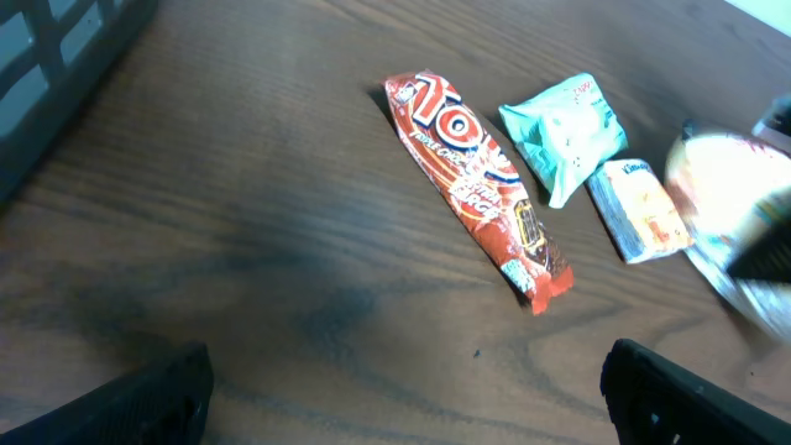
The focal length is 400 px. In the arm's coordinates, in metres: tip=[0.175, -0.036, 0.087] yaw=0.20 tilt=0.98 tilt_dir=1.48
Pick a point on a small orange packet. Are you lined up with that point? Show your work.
Small orange packet: pixel (638, 211)
Spot straight below the gripper: (309, 390)
Offset right in the picture ≈ 0.215 m
Offset up in the picture ≈ 0.122 m
Picture right, in the arm's axes = (cos(yaw), sin(yaw)) = (cos(0.20), sin(0.20)) = (0.980, 0.199)
Picture up, in the arm's axes = (-sin(yaw), cos(yaw)) = (-0.199, 0.980)
Move = offset right * picture right + offset up * picture up = 0.215 * (0.980, 0.199) + 0.122 * (-0.199, 0.980) = (0.186, 0.162) m
New position = tip + move = (0.175, -0.036) + (0.186, 0.162) = (0.361, 0.126) m
Length of the move = sqrt(0.186^2 + 0.162^2) = 0.247 m
Lined up (within 0.02 m)? 0.247 >= 0.02, so no
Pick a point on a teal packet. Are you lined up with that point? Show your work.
Teal packet: pixel (567, 131)
Spot straight below the gripper: (309, 390)
Offset right in the picture ≈ 0.158 m
Offset up in the picture ≈ 0.171 m
Picture right, in the arm's axes = (cos(yaw), sin(yaw)) = (cos(0.20), sin(0.20)) = (0.980, 0.199)
Picture up, in the arm's axes = (-sin(yaw), cos(yaw)) = (-0.199, 0.980)
Move = offset right * picture right + offset up * picture up = 0.158 * (0.980, 0.199) + 0.171 * (-0.199, 0.980) = (0.121, 0.199) m
New position = tip + move = (0.175, -0.036) + (0.121, 0.199) = (0.296, 0.163) m
Length of the move = sqrt(0.121^2 + 0.199^2) = 0.233 m
Lined up (within 0.02 m)? 0.233 >= 0.02, so no
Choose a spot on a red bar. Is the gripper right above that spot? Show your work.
Red bar: pixel (476, 186)
Spot straight below the gripper: (309, 390)
Offset right in the picture ≈ 0.082 m
Offset up in the picture ≈ 0.112 m
Picture right, in the arm's axes = (cos(yaw), sin(yaw)) = (cos(0.20), sin(0.20)) = (0.980, 0.199)
Picture up, in the arm's axes = (-sin(yaw), cos(yaw)) = (-0.199, 0.980)
Move = offset right * picture right + offset up * picture up = 0.082 * (0.980, 0.199) + 0.112 * (-0.199, 0.980) = (0.058, 0.126) m
New position = tip + move = (0.175, -0.036) + (0.058, 0.126) = (0.233, 0.090) m
Length of the move = sqrt(0.058^2 + 0.126^2) = 0.139 m
Lined up (within 0.02 m)? 0.139 >= 0.02, so no
